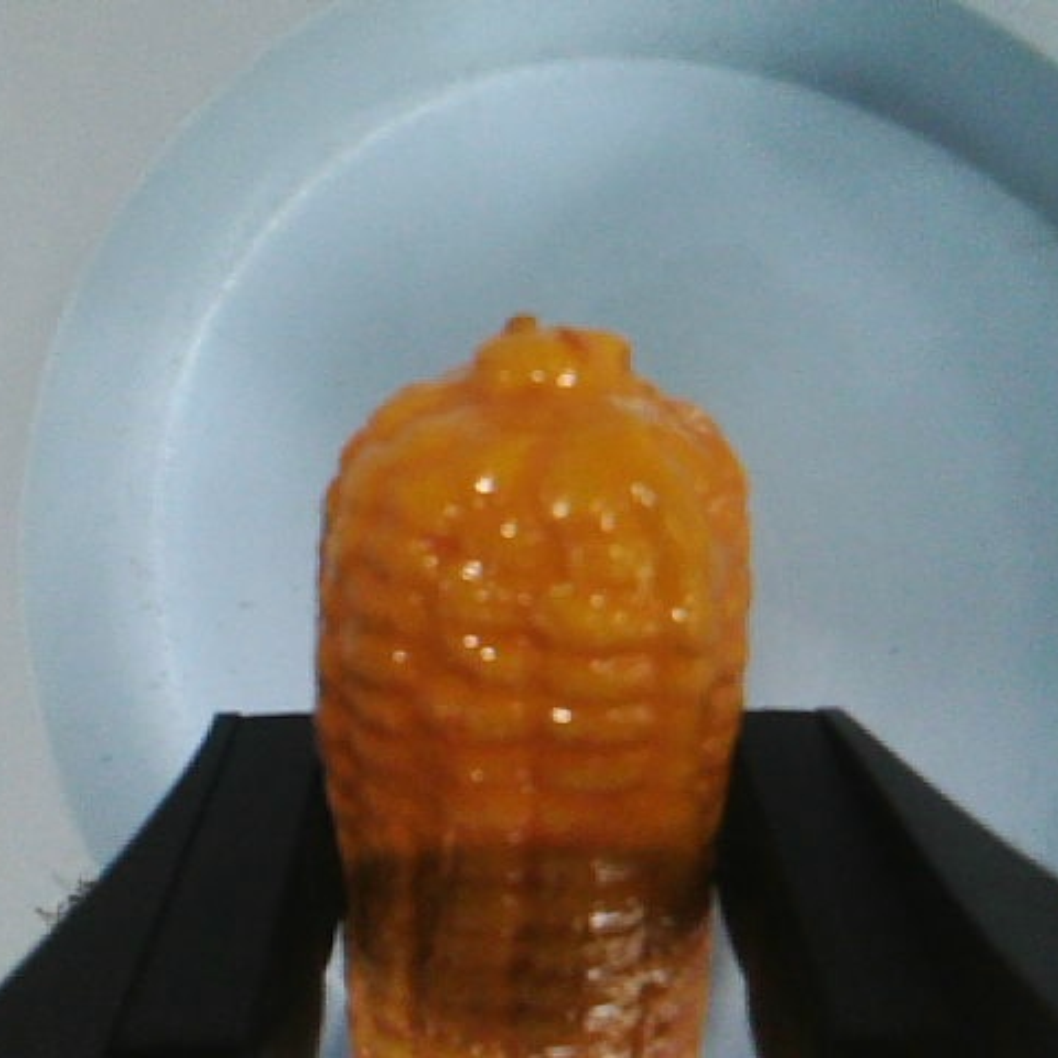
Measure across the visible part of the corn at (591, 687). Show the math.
Real span: about 3.9 cm
Edges: (320, 687), (741, 687)
Span in pixels = 741 - 320 = 421 px
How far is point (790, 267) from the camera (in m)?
0.151
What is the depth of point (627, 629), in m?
0.091
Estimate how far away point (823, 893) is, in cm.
8.9
